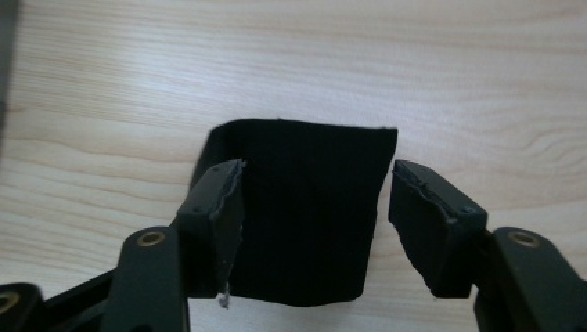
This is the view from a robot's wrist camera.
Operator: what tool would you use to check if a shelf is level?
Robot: a spirit level
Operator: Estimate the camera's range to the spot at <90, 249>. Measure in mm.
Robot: about 164 millimeters
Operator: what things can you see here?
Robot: a black cloth, gripper fingers, a pale wood surface
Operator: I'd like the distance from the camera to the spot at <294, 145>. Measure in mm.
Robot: about 160 millimeters
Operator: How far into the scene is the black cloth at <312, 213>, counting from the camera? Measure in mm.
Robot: about 159 millimeters
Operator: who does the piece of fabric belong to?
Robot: i can't tell who owns it from a photo.
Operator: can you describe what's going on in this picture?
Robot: two dark gripper fingers are open over a roughly square piece of black cloth on a light wood-grain surface.
